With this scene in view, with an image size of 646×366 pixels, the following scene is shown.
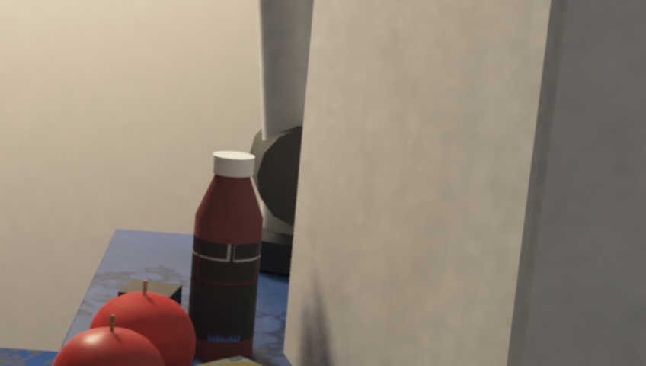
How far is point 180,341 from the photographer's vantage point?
82.0cm

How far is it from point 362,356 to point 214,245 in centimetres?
18.3

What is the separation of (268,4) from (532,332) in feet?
2.128

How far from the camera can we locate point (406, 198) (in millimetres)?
692

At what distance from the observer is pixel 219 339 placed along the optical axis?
912 millimetres

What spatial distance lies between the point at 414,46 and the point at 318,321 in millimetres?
243

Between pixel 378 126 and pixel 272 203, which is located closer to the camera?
pixel 378 126

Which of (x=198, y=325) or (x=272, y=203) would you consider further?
(x=272, y=203)

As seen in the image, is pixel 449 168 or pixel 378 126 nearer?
pixel 449 168

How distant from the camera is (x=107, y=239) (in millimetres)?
3129

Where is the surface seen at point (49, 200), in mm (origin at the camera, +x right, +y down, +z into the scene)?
(-669, 42, 3103)

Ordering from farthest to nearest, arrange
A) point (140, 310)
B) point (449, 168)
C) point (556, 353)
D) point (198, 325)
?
point (198, 325)
point (140, 310)
point (449, 168)
point (556, 353)

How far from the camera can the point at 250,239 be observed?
2.970 ft

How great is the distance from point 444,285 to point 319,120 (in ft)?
0.872

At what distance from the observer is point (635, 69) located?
0.533 m

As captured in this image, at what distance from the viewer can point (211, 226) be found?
0.899 metres

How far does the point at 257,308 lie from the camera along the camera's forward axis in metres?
1.054

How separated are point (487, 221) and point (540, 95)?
0.075 metres

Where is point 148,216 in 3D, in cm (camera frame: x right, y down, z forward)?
(-43.0, 8.1, 312.3)

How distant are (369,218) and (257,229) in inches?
6.75

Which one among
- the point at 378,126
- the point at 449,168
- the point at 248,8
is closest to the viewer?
the point at 449,168

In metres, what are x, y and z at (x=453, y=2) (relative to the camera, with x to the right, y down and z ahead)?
(0.065, -0.090, 0.634)

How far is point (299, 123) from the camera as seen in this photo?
1152mm
